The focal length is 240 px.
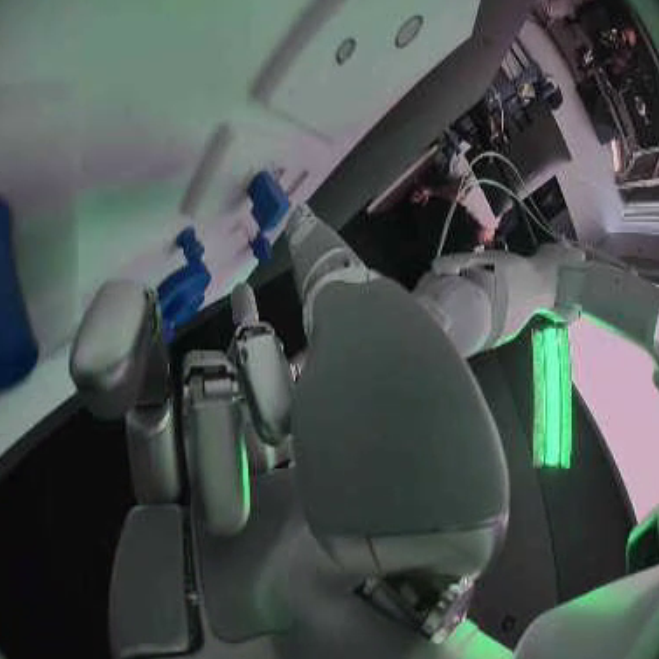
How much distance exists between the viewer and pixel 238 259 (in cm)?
24.6

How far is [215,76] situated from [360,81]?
0.318 ft

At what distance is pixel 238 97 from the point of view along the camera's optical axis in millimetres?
76

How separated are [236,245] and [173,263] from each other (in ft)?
0.252

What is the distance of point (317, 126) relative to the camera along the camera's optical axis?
0.131m

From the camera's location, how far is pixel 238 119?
0.285 feet

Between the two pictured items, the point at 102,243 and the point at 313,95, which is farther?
the point at 313,95

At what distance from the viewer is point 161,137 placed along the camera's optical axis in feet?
0.205

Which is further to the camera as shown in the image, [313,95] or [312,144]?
[312,144]

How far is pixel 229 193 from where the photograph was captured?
0.403ft

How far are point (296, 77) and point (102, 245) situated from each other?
0.107 m

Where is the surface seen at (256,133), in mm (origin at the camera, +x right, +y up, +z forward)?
(-36, 80, 100)

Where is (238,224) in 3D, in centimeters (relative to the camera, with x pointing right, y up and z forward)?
(-7.5, 7.0, 18.0)

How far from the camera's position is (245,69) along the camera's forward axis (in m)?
0.067

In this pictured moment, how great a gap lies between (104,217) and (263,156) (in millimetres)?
88

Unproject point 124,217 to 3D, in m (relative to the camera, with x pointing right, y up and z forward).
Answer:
(-0.089, 0.040, 0.075)

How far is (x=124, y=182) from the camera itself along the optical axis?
2.44 inches

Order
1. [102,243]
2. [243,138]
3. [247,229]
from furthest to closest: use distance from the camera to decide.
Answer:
[247,229], [243,138], [102,243]

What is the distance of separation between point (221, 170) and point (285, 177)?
6.8 centimetres

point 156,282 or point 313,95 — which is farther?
point 156,282

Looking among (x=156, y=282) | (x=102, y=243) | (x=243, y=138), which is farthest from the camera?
(x=156, y=282)

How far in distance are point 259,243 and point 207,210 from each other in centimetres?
10.9

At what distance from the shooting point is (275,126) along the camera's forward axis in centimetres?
10.7
